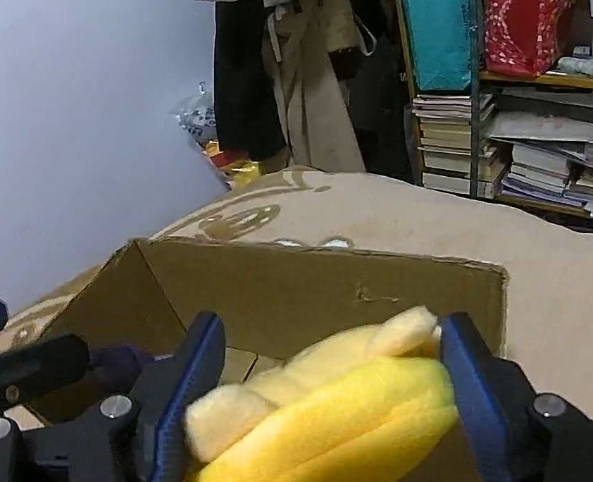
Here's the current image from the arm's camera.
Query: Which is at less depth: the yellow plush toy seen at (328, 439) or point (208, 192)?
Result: The yellow plush toy seen at (328, 439).
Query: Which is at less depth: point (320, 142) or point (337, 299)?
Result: Point (337, 299).
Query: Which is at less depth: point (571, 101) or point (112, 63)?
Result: Point (571, 101).
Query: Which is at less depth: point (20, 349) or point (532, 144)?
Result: Point (20, 349).
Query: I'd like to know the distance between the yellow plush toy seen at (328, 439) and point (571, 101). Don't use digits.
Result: One hundred four centimetres.
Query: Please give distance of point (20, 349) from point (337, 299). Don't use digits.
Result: Seventeen centimetres.
